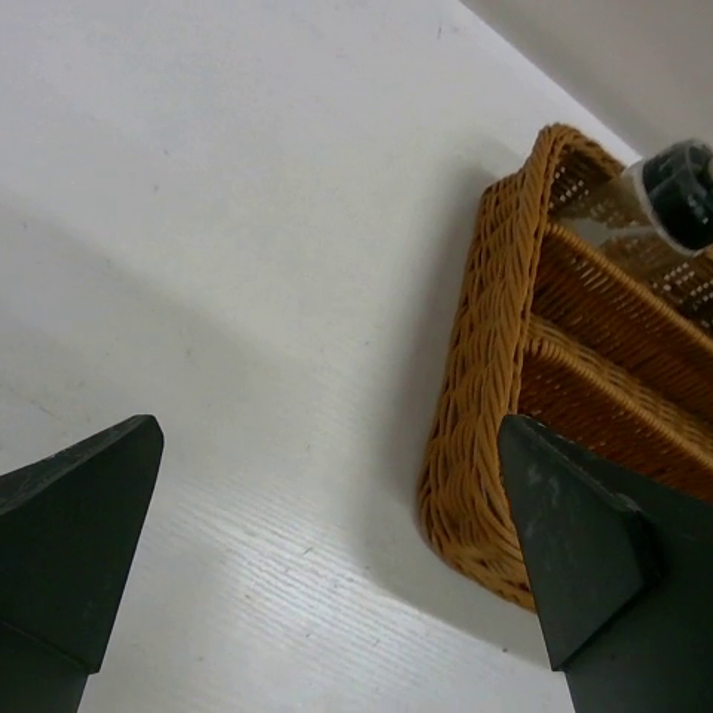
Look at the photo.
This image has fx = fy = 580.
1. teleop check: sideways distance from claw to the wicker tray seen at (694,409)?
24.8 centimetres right
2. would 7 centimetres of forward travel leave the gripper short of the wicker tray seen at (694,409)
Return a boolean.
True
